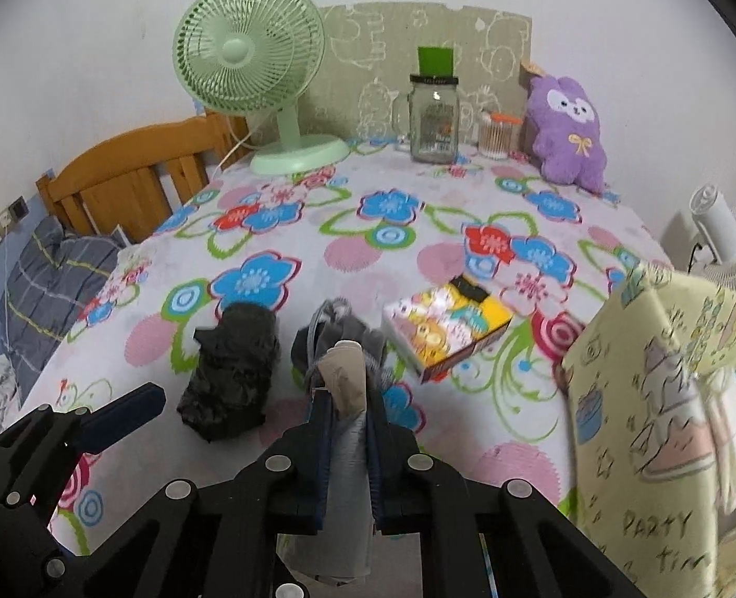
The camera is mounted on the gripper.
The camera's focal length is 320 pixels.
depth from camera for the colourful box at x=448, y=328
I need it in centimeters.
18.9
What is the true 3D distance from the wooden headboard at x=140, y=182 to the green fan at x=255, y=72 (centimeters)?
57.7
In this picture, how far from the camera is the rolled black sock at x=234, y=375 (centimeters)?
16.6
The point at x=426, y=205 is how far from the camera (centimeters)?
35.5
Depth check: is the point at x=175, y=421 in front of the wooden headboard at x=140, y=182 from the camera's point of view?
yes
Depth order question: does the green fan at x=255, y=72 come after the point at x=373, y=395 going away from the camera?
yes
